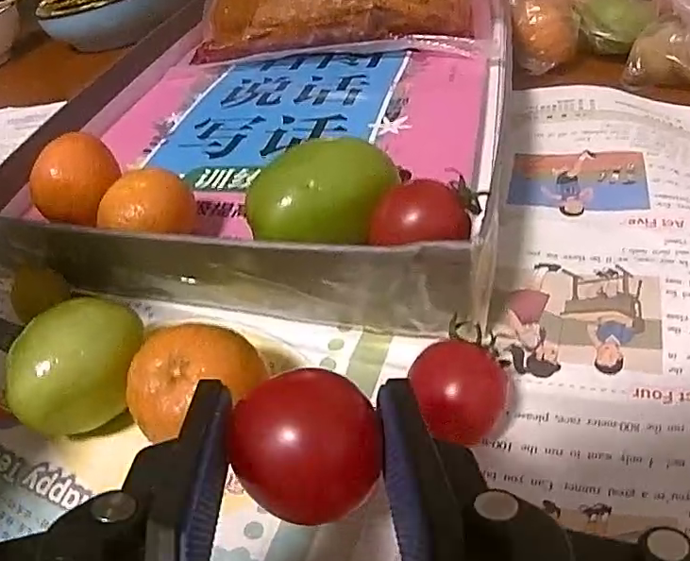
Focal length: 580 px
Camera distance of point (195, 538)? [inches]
Roughly 3.2 inches.

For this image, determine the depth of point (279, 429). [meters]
Roughly 0.106 meters.

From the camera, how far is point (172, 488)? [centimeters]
Roughly 8.5 centimeters.

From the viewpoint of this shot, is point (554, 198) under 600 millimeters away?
Yes.

